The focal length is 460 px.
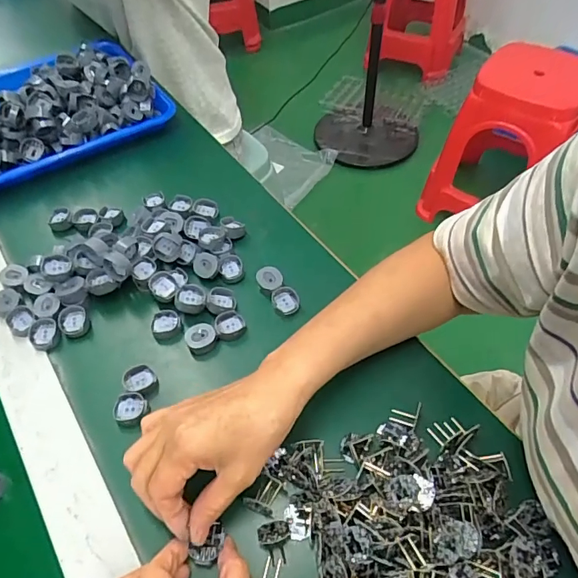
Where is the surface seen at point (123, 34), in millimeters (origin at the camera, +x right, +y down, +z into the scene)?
(-257, -396, 729)

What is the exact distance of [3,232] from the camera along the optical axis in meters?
0.53

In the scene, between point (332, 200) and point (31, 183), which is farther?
point (332, 200)

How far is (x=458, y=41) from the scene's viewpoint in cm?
196.0

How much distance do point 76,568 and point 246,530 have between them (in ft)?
0.41

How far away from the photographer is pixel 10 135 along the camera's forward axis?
557 millimetres

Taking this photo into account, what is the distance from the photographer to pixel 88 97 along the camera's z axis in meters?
0.60

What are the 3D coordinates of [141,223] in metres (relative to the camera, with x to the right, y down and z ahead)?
(-0.159, -0.071, 0.502)

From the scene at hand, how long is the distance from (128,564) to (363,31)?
1.88m

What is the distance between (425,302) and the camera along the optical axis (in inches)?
15.81

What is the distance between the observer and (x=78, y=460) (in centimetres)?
37.1

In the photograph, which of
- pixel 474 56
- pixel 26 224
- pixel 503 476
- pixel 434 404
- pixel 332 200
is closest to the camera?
pixel 503 476

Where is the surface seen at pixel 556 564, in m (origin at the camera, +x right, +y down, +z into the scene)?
(0.189, 0.194, 0.325)

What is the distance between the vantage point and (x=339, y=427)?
390 mm

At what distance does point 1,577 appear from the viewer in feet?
1.10

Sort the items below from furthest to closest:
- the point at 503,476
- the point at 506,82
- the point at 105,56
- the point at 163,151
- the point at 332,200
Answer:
1. the point at 332,200
2. the point at 506,82
3. the point at 105,56
4. the point at 163,151
5. the point at 503,476

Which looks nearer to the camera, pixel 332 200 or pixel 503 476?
pixel 503 476

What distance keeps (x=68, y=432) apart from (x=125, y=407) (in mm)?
49

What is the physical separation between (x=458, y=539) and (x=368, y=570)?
0.07 meters

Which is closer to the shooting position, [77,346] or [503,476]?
[503,476]

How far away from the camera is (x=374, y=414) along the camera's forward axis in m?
0.40

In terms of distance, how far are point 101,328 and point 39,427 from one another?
0.11 m

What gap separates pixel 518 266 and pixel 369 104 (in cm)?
157.9
